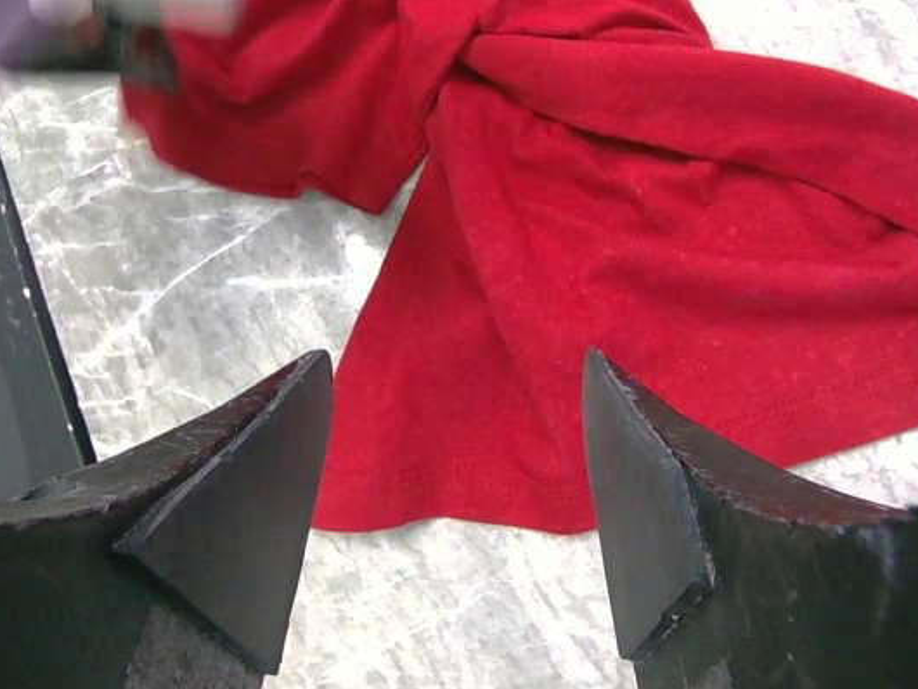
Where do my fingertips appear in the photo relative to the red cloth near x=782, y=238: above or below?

Below

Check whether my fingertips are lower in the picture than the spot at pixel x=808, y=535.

No

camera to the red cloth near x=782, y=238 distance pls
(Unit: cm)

28.8 cm

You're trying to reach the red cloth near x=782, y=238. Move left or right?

Right

